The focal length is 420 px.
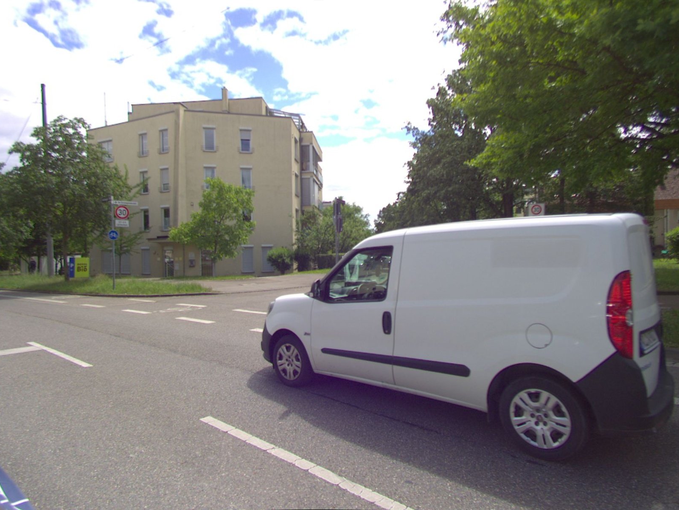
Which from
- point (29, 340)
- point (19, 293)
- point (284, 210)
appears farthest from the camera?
point (284, 210)

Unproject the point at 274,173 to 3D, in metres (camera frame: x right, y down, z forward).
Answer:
(-5.16, -6.23, 32.96)

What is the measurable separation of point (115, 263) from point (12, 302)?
19.4m

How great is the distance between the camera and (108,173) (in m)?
20.7

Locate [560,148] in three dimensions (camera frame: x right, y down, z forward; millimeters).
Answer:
(4338, -2029, 8519)

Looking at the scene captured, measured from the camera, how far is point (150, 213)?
106 ft

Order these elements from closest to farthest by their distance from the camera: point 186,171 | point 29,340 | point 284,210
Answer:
point 29,340
point 186,171
point 284,210

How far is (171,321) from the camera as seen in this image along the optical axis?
10364mm

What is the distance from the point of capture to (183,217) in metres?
30.6

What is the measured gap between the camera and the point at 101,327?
9.73 m

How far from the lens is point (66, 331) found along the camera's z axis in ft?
29.3

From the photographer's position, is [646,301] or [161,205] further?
[161,205]

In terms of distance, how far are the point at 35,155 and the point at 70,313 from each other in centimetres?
1172

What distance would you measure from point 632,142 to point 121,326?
473 inches

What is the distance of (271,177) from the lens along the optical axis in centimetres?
3291

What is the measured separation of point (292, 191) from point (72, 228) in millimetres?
16851

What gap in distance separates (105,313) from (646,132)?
13.9 meters

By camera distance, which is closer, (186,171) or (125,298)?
(125,298)

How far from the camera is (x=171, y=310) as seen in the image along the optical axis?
12.1 metres

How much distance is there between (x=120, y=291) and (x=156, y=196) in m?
16.4

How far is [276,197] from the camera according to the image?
33.0 metres

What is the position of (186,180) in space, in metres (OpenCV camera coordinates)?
(-11.40, -5.34, 30.99)
